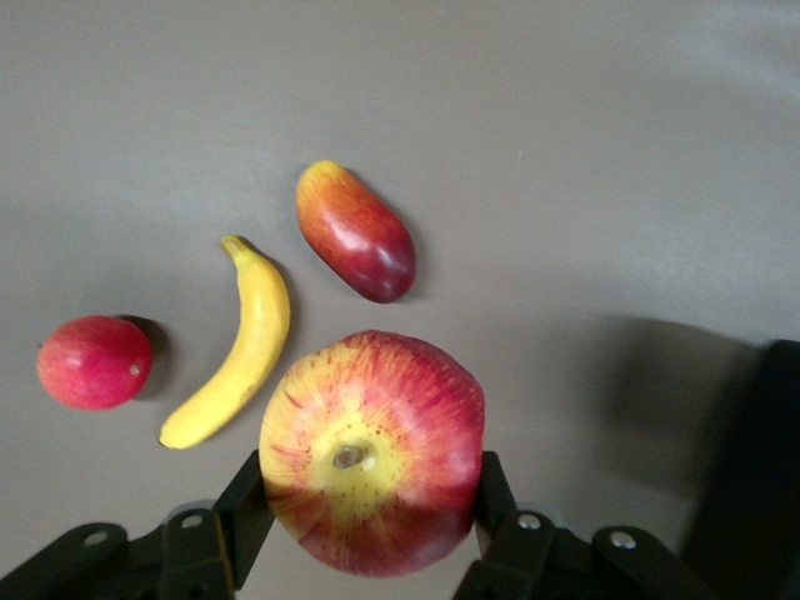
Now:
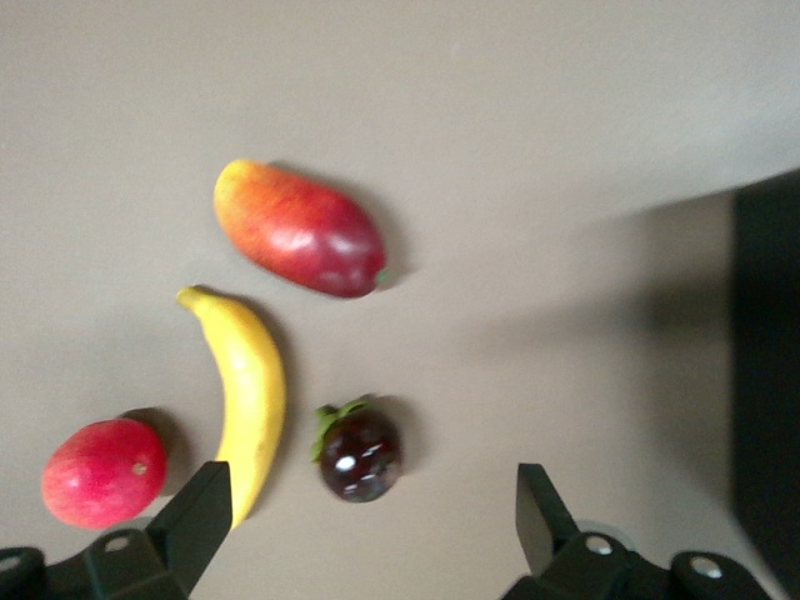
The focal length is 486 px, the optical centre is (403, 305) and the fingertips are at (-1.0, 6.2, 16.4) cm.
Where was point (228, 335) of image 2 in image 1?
[258, 290]
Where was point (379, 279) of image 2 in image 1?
[402, 296]
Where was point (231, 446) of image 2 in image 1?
[223, 379]
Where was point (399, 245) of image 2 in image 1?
[422, 275]
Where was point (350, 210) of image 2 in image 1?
[405, 238]
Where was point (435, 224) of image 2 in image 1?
[454, 269]
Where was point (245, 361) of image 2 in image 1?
[265, 316]
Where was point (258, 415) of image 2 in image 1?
[259, 362]
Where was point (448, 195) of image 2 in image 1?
[472, 253]
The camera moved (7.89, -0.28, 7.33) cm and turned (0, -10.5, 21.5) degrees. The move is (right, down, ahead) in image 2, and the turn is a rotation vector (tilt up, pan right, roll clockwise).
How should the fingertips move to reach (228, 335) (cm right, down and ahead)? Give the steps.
Match in image 1: (258, 290)
Lens distortion: small
Corrected for the turn = (258, 290) rotated by (0, 10.5, -21.5) degrees = (353, 327)
Disparity in x = 353 − 228 = 125 px
Pixels from centre = 353 − 403 = -50 px
Depth = (focal length × move right − pixels from centre × move ahead) / disparity = (486 × 7.89 − (-50) × 7.33) / 125 = (3834.54 − (-366.5)) / 125 = 4201.04 / 125 = 33.6 cm
Right of the camera = (x − centre x) × depth / focal length = (228 − 403) × 33.6 / 486 = -12.1 cm
Down from the camera = (y − centre y) × depth / focal length = (335 − 305) × 33.6 / 486 = 2.1 cm
Offset = (right, down, depth) − fingertips = (-12.1, 2.1, 33.6) − (-1.0, 6.2, 16.4) = (-11.1, -4.1, 17.2) cm
Between the fingers? no
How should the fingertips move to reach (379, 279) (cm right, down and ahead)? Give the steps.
Match in image 1: (402, 296)
Lens distortion: small
Corrected for the turn = (402, 296) rotated by (0, 10.5, -21.5) degrees = (487, 280)
Disparity in x = 487 − 379 = 108 px
Pixels from centre = 487 − 403 = 84 px
Depth = (focal length × move right − pixels from centre × move ahead) / disparity = (486 × 7.89 − 84 × 7.33) / 108 = (3834.54 − 615.72) / 108 = 3218.82 / 108 = 29.8 cm
Right of the camera = (x − centre x) × depth / focal length = (379 − 403) × 29.8 / 486 = -1.5 cm
Down from the camera = (y − centre y) × depth / focal length = (279 − 305) × 29.8 / 486 = -1.6 cm
Offset = (right, down, depth) − fingertips = (-1.5, -1.6, 29.8) − (-1.0, 6.2, 16.4) = (-0.5, -7.8, 13.4) cm
Between the fingers? no
